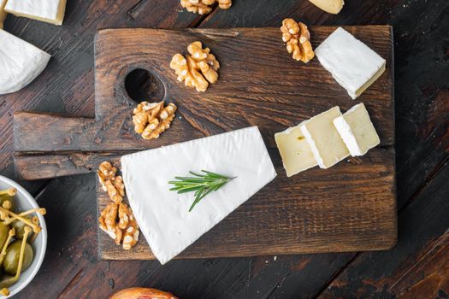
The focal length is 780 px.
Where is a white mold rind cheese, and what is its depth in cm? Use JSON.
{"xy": [174, 207], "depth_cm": 67.8}
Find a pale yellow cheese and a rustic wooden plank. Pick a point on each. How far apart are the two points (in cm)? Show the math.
Pale yellow cheese: pixel (325, 138), depth: about 68.7 cm
Rustic wooden plank: pixel (227, 116), depth: about 69.9 cm
Difference in the image plane: about 8.9 cm
Depth difference = 69.9 - 68.7 = 1.2 cm
Straight-line distance = sqrt(difference in the image plane^2 + depth difference^2) = sqrt(8.9^2 + 1.2^2) = 9.0 cm
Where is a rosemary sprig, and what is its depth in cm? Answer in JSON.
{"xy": [199, 184], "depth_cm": 66.8}
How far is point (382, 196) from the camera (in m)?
0.703
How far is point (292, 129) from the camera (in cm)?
69.0
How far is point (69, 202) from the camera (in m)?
0.742
